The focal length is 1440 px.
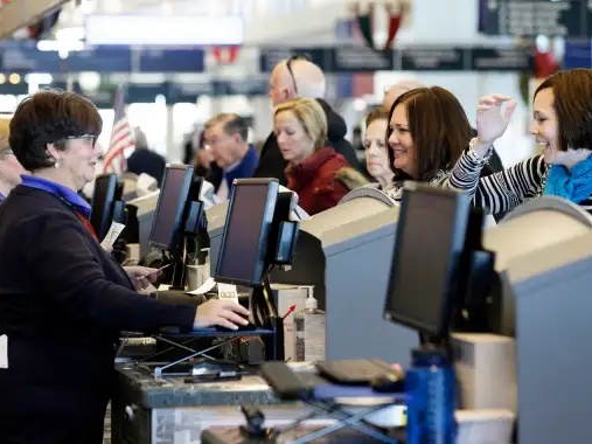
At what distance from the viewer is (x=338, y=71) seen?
21.2m

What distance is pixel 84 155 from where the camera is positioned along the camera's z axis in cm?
433

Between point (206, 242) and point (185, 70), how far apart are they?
19.9m

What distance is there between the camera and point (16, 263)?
13.6ft

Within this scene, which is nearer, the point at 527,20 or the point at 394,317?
the point at 394,317

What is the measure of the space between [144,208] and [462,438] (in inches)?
202

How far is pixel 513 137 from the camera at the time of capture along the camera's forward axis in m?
24.3

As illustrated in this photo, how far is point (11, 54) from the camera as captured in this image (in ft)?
78.8

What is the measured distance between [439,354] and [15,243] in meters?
1.64

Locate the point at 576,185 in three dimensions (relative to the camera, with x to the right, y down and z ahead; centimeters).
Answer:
(83, -11, 428)

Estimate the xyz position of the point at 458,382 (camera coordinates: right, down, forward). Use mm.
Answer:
(352, 348, 3126)

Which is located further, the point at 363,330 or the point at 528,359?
the point at 363,330

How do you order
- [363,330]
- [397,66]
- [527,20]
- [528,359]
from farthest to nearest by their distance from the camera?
1. [397,66]
2. [527,20]
3. [363,330]
4. [528,359]

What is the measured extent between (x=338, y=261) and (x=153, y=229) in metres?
2.12

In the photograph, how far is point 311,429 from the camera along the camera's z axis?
3.45 m

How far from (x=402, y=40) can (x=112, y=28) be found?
14.0 meters

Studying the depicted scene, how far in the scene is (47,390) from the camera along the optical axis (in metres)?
4.15

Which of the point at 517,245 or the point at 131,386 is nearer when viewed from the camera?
the point at 517,245

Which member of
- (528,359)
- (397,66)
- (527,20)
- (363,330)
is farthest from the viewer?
(397,66)

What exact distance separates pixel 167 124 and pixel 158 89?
933 cm

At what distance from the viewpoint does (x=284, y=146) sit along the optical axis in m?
6.84

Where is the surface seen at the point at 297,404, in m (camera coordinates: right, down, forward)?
(0.00, 0.49, 3.84)

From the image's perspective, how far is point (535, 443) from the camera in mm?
2982
